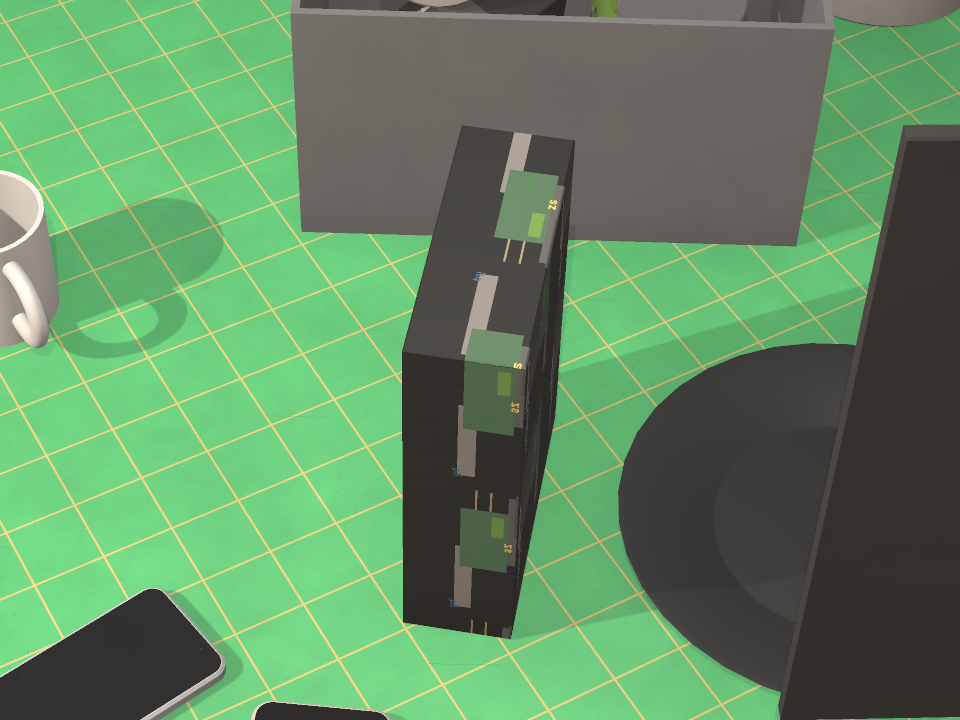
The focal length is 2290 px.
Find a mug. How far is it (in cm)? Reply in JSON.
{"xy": [25, 265], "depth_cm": 128.5}
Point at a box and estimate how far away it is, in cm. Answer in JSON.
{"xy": [483, 379], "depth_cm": 104.4}
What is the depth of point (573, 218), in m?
1.375
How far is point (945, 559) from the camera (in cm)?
95.1
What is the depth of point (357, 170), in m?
1.349
